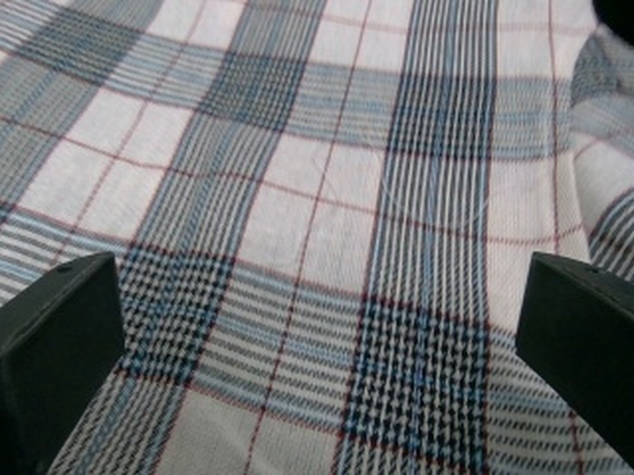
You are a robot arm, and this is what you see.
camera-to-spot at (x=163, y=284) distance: 13 centimeters
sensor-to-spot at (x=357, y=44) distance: 21 centimeters
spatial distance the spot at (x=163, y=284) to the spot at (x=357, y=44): 15 centimeters
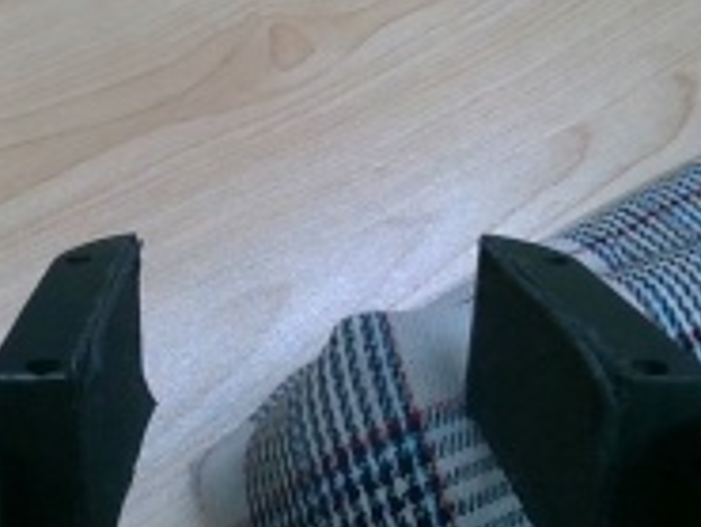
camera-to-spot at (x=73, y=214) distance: 17 centimeters
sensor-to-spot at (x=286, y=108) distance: 19 centimeters
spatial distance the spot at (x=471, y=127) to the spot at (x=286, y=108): 4 centimeters
